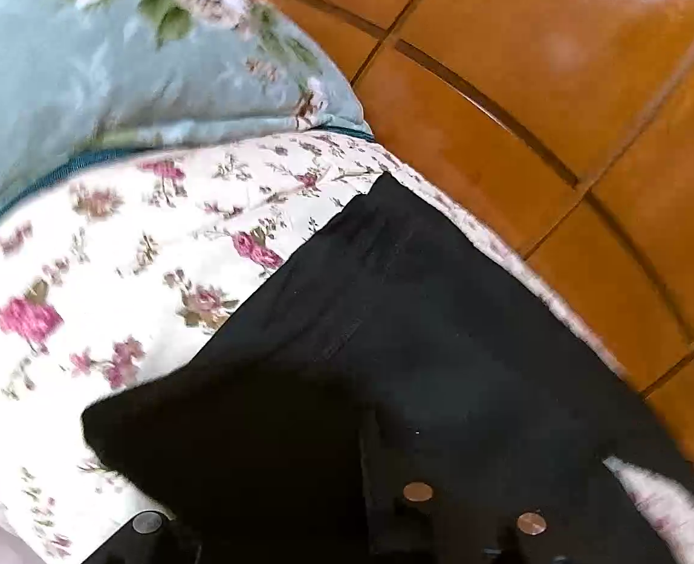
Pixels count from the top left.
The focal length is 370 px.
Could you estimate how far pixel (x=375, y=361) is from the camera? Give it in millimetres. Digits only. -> 176
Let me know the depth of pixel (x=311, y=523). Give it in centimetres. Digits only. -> 9.8
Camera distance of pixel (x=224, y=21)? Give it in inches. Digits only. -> 11.0
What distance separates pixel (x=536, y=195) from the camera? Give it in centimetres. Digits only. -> 51.6
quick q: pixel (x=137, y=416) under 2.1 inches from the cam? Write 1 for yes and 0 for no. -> 0
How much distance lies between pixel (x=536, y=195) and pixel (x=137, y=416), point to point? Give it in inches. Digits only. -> 22.8
